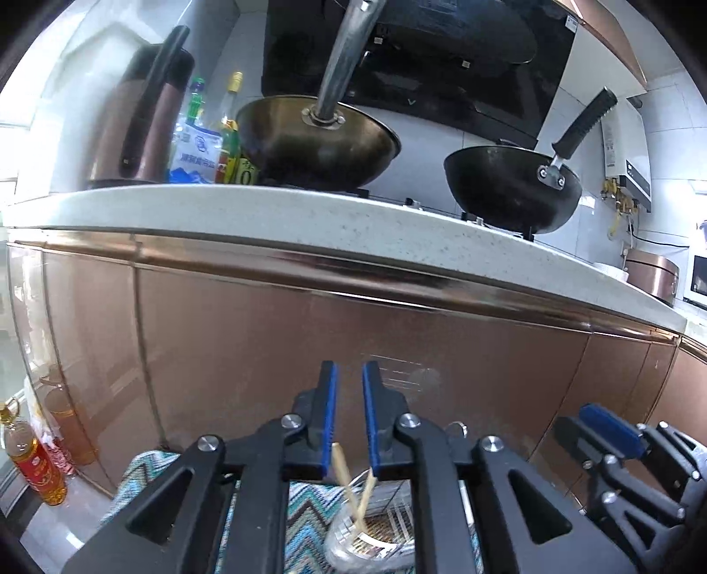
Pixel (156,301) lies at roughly 0.232 m from the camera.
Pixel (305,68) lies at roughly 0.562 m from the camera.
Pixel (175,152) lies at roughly 0.359 m from the camera.
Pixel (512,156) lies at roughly 0.351 m from the camera.
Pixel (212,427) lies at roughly 0.275 m from the camera.
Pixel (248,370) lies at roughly 0.253 m from the camera.
